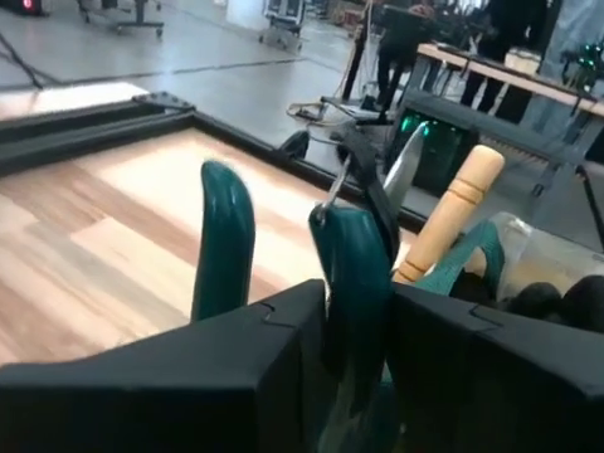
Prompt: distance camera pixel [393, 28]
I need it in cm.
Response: 322.9 cm

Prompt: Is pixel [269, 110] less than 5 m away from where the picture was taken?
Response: yes

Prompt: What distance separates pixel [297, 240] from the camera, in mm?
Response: 398 mm

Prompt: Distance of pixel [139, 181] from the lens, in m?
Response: 0.424 m

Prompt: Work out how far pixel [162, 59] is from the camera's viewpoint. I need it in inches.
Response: 148.6 in

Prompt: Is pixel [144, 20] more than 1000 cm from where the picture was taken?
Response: no

